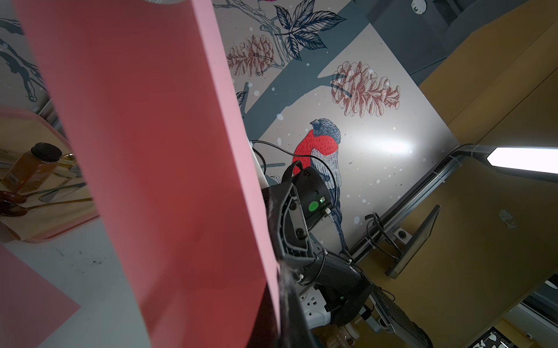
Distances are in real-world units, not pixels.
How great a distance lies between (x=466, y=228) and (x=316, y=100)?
2.555ft

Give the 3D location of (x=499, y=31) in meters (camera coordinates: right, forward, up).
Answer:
(1.208, 1.062, 0.709)

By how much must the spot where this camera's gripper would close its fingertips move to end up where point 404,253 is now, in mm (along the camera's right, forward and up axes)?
(345, 440, -164)

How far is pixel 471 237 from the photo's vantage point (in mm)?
789

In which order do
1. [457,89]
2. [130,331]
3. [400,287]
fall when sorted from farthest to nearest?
[457,89] > [400,287] > [130,331]

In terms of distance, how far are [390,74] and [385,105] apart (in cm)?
9.1

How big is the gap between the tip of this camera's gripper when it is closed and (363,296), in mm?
356

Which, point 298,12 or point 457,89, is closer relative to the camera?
point 298,12

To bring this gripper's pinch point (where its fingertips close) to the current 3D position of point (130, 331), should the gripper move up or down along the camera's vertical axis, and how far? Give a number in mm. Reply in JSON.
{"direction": "down", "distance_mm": 261}

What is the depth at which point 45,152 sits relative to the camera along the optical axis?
415 millimetres

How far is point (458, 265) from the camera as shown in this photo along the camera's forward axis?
0.804 meters

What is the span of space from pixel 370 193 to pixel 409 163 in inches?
6.44

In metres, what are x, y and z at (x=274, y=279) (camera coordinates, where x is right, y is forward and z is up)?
(-0.002, 0.088, -0.046)

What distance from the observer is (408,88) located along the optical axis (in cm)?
64.8

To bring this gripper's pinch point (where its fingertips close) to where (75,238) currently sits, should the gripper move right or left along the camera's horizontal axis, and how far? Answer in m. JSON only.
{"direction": "left", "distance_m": 0.461}

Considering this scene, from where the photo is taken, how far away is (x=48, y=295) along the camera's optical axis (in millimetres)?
350

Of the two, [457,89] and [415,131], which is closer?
[415,131]

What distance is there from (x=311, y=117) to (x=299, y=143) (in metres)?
0.090

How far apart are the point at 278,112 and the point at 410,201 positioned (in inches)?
21.03

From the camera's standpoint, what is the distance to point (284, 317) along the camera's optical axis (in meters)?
0.069

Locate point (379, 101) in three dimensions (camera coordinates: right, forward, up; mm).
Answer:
(340, 653, 213)

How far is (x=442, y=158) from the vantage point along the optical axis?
68.5 cm

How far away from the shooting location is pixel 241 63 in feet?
2.042

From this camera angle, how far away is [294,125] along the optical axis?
657 millimetres

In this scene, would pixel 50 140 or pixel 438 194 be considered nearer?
pixel 50 140

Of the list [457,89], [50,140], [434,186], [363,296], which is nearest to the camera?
[363,296]

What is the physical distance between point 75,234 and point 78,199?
102 mm
